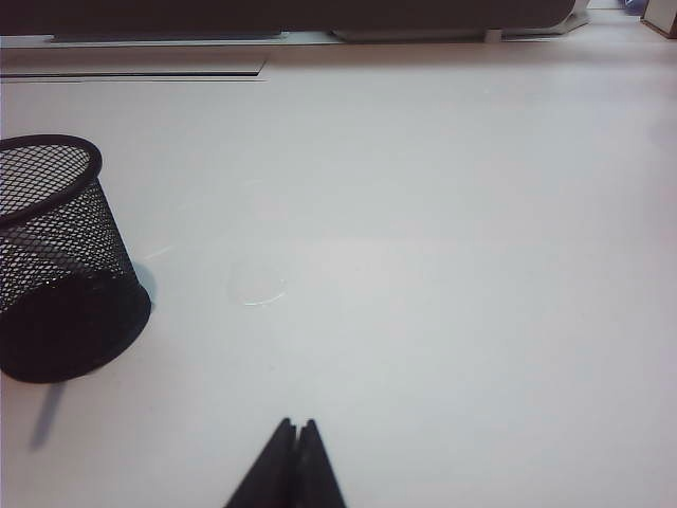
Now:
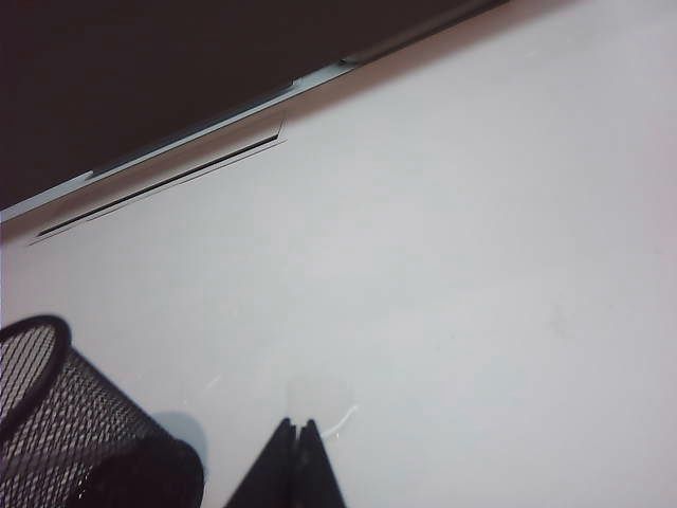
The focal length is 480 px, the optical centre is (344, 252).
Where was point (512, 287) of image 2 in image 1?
[416, 248]
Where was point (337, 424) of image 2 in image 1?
[268, 300]
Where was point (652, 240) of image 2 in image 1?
[514, 246]
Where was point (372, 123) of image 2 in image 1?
[347, 97]
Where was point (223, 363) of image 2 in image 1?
[178, 238]
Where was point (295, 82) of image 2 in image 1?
[284, 33]
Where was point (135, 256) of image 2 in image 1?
[99, 131]
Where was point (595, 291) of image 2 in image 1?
[467, 265]
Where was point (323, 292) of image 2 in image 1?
[274, 212]
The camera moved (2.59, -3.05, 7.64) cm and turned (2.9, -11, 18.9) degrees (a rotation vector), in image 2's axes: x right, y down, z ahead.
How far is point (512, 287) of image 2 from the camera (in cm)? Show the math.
In image 1: (416, 248)
Lens distortion: small
Without the rotation = (416, 248) rotated by (-2.9, 11, -18.9) degrees = (511, 233)
Disparity in y = 233 - 287 = -54 px
Pixels from centre = 233 - 252 = -19 px
Depth = (focal length * move down - pixels from centre * move ahead) / disparity = (480 * (-3.05) - (-19) * 7.64) / (-54) = (-1464 - (-145.16)) / (-54) = -1318.84 / (-54) = 24.4 cm
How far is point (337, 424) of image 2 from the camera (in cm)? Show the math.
In image 1: (268, 300)
Lens distortion: small
Without the rotation = (268, 300) rotated by (-2.9, 11, -18.9) degrees = (383, 331)
Disparity in y = 331 - 424 = -93 px
Pixels from centre = 331 - 252 = 79 px
Depth = (focal length * move down - pixels from centre * move ahead) / disparity = (480 * (-3.05) - 79 * 7.64) / (-93) = (-1464 - 603.56) / (-93) = -2067.56 / (-93) = 22.2 cm
